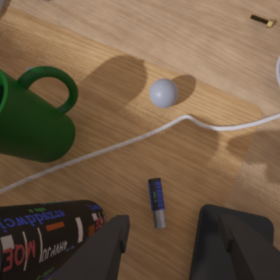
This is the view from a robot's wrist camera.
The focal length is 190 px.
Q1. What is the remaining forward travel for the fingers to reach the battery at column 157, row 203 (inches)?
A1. About 2.6 in.

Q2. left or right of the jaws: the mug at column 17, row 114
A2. From what I can see, left.

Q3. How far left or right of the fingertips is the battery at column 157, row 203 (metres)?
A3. It's 0.012 m to the left.

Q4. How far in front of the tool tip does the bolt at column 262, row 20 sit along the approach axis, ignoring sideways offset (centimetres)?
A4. That'd be 21.7 cm.

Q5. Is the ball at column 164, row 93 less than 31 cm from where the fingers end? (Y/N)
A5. Y.

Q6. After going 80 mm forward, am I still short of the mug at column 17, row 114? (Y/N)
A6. N.

